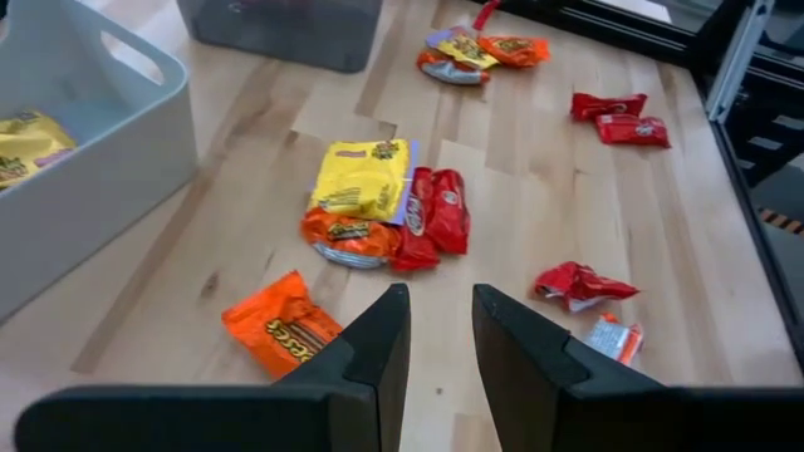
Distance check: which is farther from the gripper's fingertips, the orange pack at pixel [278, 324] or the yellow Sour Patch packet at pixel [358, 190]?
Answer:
the yellow Sour Patch packet
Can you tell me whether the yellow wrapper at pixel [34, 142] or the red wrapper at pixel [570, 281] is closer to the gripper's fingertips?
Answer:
the red wrapper
